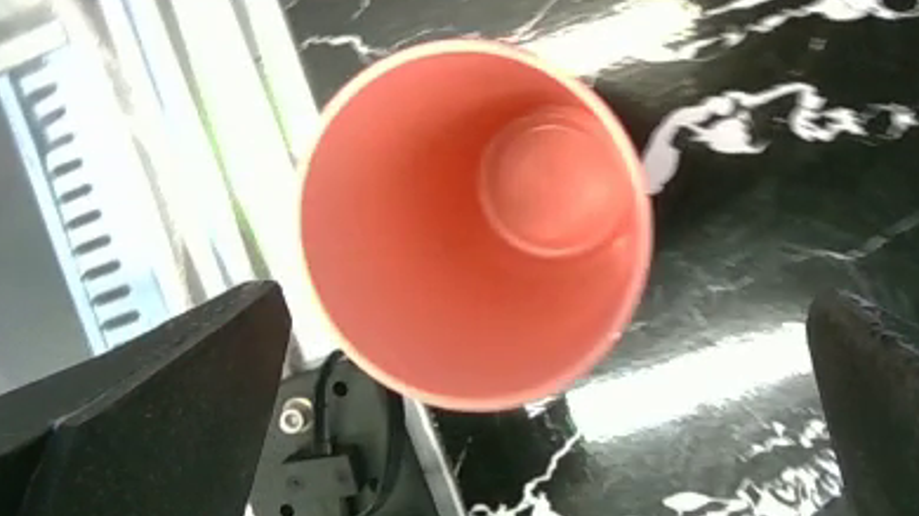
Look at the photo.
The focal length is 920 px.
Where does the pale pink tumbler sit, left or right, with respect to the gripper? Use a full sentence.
Relative to the end effector, the pale pink tumbler falls on the left.
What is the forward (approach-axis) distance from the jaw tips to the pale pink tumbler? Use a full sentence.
The forward distance from the fingertips along the gripper's pointing direction to the pale pink tumbler is 14 cm.
